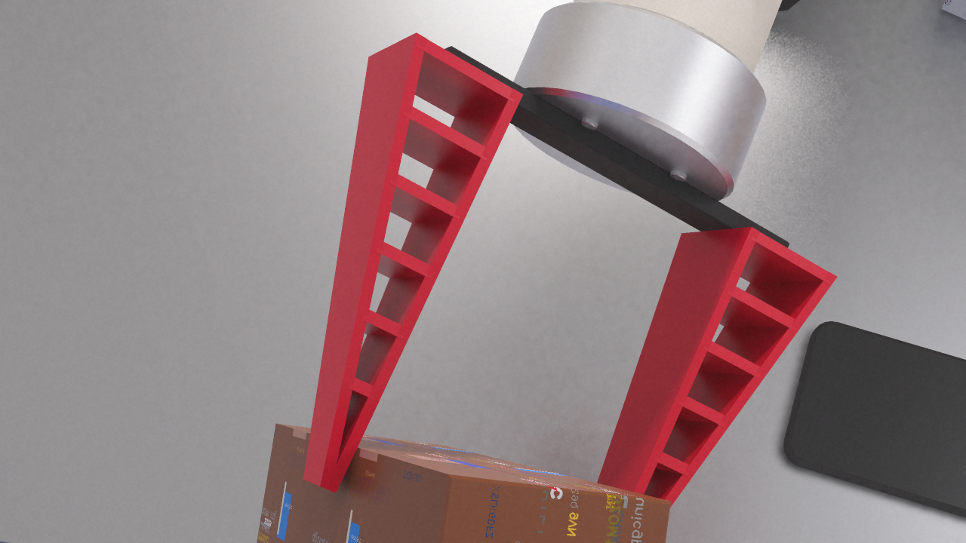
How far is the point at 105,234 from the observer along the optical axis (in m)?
0.667

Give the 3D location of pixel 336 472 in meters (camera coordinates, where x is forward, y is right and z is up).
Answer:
(0.372, -0.040, -0.055)

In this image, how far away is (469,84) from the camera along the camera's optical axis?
385 millimetres

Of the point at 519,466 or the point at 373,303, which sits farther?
the point at 373,303

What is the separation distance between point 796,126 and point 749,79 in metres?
0.291

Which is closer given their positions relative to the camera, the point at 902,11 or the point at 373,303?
the point at 373,303

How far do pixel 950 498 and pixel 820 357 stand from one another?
0.277 ft

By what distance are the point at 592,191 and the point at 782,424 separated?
0.476 feet

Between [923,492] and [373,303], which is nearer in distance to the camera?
[923,492]

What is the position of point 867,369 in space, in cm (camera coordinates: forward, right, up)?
(63.0, 17.9, -4.6)

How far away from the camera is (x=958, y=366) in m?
0.630

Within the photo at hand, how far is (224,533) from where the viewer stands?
61.9 cm

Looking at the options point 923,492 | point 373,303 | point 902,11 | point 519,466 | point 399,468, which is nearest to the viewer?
point 399,468

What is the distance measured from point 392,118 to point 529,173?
11.83 inches

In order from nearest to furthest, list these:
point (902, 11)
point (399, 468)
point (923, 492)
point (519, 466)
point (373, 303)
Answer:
point (399, 468), point (519, 466), point (923, 492), point (373, 303), point (902, 11)

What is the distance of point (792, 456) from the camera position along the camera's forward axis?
0.619 m

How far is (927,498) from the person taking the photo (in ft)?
2.005

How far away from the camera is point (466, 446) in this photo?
0.630 metres

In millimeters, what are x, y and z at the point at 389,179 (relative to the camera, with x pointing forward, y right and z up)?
(372, -26, 25)

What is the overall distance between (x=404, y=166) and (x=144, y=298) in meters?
0.142

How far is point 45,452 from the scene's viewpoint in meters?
0.632

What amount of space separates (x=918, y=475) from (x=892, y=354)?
0.188ft

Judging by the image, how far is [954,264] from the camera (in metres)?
0.655
